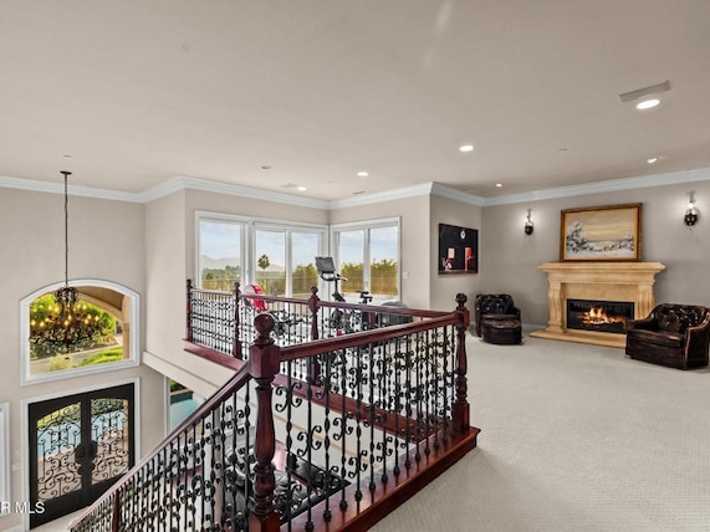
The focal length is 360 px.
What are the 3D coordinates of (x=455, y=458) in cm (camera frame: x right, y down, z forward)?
(72, 138, 263)

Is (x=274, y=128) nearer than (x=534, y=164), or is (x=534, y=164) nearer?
(x=274, y=128)

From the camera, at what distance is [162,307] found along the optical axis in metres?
6.77

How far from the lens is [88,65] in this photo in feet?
8.52

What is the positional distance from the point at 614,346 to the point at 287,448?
20.5ft

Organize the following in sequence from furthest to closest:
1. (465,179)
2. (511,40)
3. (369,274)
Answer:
1. (369,274)
2. (465,179)
3. (511,40)

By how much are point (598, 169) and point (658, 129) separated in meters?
1.77

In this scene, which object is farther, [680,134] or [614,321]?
[614,321]

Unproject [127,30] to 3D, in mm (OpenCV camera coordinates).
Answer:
(-1389, -1437, 2217)

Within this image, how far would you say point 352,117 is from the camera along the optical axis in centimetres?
359

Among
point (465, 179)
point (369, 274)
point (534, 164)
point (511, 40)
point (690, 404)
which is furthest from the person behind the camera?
point (369, 274)

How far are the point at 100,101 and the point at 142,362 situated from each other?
575 centimetres

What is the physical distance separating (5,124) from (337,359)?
417 cm

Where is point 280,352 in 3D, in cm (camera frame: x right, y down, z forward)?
(-35, 40, 170)

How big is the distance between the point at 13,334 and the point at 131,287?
185 centimetres

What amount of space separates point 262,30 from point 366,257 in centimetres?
572

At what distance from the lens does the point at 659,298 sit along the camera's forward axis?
20.2 ft

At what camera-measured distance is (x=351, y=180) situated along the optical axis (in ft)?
20.6

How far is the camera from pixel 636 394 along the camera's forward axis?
392cm

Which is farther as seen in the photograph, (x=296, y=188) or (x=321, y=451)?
(x=296, y=188)

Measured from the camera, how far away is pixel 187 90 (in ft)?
9.80

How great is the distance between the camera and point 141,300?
731 centimetres

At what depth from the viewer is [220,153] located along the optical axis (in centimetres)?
470
